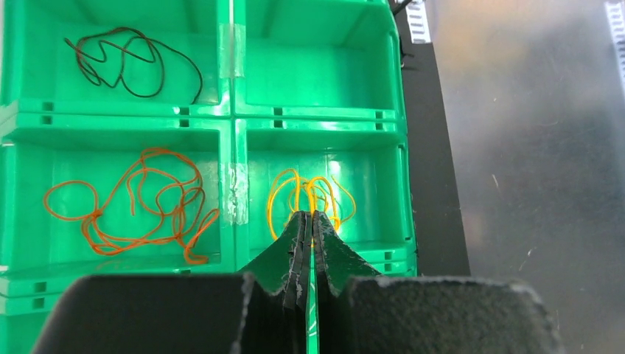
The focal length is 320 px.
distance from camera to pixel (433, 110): 390 millimeters
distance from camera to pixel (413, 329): 30 millimeters
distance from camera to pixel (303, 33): 331 millimeters
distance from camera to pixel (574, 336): 404 millimeters
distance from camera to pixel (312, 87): 350 millimeters
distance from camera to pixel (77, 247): 273 millimeters
